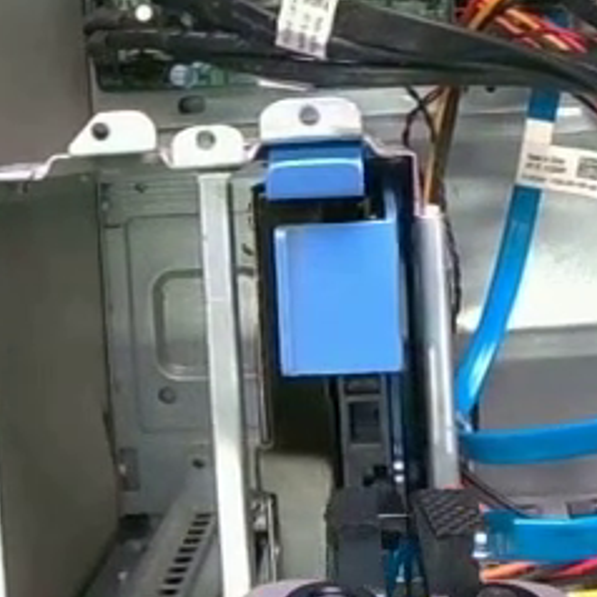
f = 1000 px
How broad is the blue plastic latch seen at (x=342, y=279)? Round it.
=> 2 centimeters.
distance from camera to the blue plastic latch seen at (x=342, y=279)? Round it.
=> 17 centimeters.
